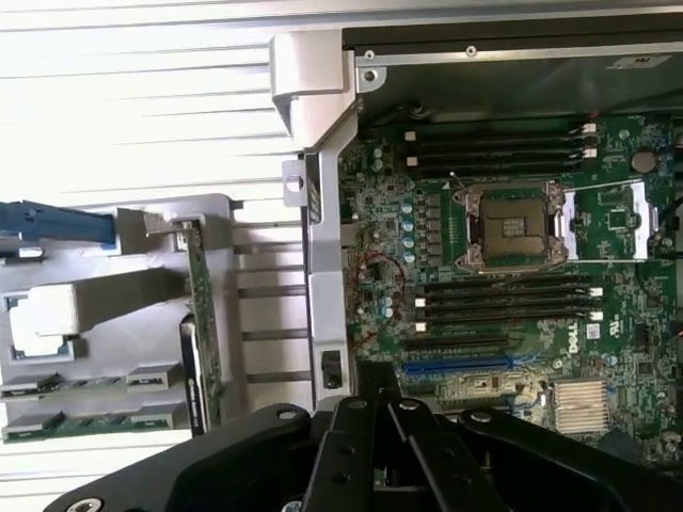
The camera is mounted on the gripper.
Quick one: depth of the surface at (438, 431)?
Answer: Approximately 9.5 centimetres.
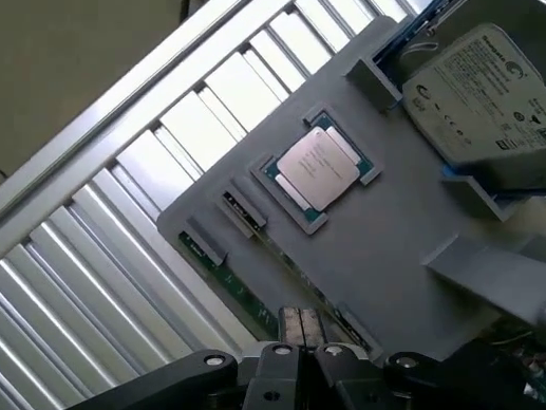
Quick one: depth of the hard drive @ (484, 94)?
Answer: Approximately 18.7 centimetres.
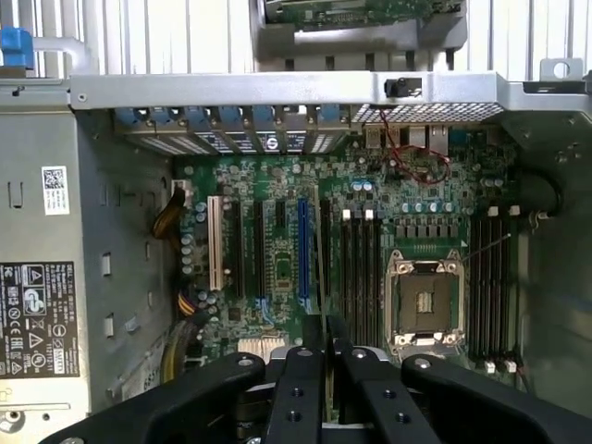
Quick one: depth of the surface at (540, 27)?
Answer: Approximately 36.0 centimetres.
